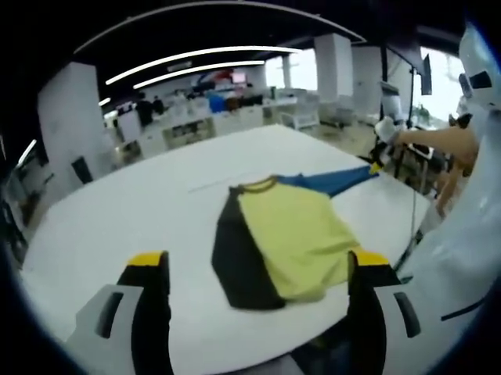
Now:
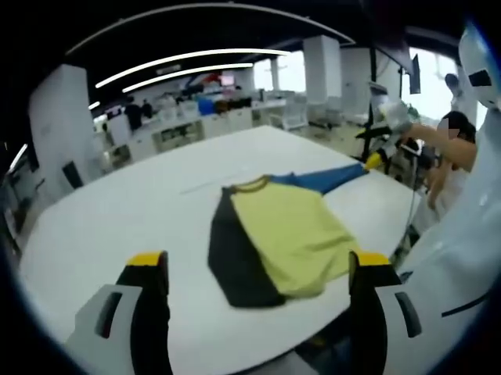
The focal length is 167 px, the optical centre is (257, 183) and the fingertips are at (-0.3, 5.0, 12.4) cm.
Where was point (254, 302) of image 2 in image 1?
[254, 305]
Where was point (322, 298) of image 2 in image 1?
[323, 303]
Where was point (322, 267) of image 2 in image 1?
[325, 272]
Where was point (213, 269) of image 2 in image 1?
[216, 270]
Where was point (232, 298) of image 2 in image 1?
[233, 299]
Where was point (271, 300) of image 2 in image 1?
[272, 303]
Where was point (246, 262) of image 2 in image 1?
[249, 264]
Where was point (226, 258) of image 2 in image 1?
[230, 259]
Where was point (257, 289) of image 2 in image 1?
[259, 291]
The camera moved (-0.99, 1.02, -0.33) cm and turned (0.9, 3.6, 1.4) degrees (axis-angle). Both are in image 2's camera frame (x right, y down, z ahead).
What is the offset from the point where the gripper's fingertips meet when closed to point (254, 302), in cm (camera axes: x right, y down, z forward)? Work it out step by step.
Same point in image 1: (254, 305)
Lens distortion: too large to triangulate
Estimated depth ≈ 23.8 cm
Right of the camera ≈ -0.6 cm
Down from the camera ≈ 21.0 cm
From the fingertips = (right, down, depth) - fingertips = (-0.6, 21.0, 23.8) - (-0.3, 5.0, 12.4) = (-0.3, 16.0, 11.4) cm
Is that point where the fingertips would close? no
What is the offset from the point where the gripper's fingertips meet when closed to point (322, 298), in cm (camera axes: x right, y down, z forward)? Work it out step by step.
Same point in image 1: (323, 303)
Lens distortion: too large to triangulate
Estimated depth ≈ 23.9 cm
Right of the camera ≈ 12.1 cm
Down from the camera ≈ 21.6 cm
From the fingertips = (right, down, depth) - fingertips = (12.1, 21.6, 23.9) - (-0.3, 5.0, 12.4) = (12.4, 16.6, 11.5) cm
Is that point where the fingertips would close? no
